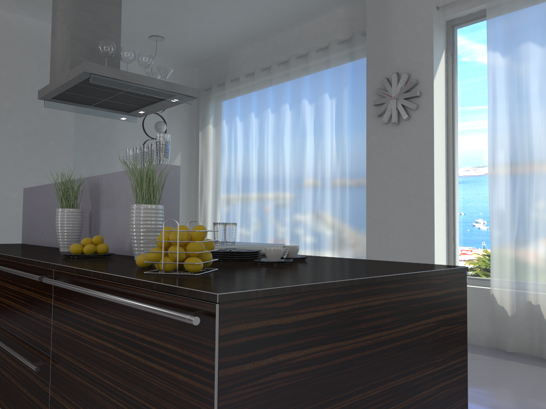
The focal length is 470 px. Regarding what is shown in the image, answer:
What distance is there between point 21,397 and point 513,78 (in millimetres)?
4054

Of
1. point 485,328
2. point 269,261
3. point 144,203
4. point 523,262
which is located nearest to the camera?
point 269,261

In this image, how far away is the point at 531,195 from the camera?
379cm

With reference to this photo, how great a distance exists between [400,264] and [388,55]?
3289mm

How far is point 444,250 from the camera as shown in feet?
14.4

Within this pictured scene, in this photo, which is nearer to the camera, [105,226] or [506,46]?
[105,226]

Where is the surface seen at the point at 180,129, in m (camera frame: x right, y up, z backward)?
(-1.42, 1.15, -7.25)

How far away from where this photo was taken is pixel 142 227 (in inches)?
79.8

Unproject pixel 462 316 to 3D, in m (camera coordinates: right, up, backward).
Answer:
(0.77, -0.45, -1.91)

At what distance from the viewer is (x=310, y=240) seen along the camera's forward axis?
17.8 feet

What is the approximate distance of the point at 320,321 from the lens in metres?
1.33

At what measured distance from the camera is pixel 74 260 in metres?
2.07

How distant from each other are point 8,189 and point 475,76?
185 inches

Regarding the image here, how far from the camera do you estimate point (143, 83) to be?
3433mm

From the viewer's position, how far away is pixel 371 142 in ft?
15.8

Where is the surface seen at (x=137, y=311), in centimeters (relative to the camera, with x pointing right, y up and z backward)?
(-39, -31, -136)

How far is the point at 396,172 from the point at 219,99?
329cm

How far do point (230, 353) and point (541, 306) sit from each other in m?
3.41

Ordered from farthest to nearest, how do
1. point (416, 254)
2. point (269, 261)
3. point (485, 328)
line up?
point (416, 254) → point (485, 328) → point (269, 261)

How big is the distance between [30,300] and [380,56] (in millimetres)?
3960

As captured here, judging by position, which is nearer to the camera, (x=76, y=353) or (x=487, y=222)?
(x=76, y=353)

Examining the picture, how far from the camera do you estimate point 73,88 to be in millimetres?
3567

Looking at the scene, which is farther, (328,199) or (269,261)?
(328,199)
